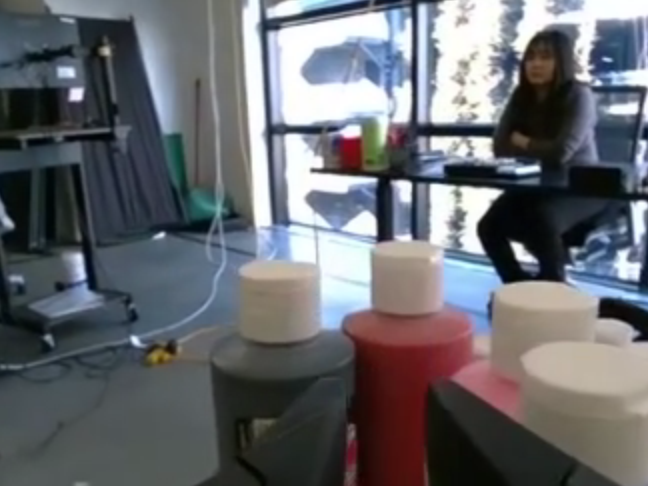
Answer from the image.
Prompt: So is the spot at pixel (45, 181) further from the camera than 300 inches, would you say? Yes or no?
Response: No.

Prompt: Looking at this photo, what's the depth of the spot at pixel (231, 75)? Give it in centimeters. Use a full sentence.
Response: The camera is separated from the spot at pixel (231, 75) by 499.7 centimeters.

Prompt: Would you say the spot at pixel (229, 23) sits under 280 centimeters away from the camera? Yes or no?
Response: No.

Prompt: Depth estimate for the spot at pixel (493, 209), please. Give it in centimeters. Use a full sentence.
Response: The range from the camera to the spot at pixel (493, 209) is 290.3 centimeters.

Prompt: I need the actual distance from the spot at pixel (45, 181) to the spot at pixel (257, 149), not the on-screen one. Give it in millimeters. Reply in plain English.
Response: Straight-line distance, the spot at pixel (45, 181) to the spot at pixel (257, 149): 1747 millimeters.

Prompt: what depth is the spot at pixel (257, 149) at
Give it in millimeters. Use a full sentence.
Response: From the viewpoint of this photo, the spot at pixel (257, 149) is 5009 millimeters away.

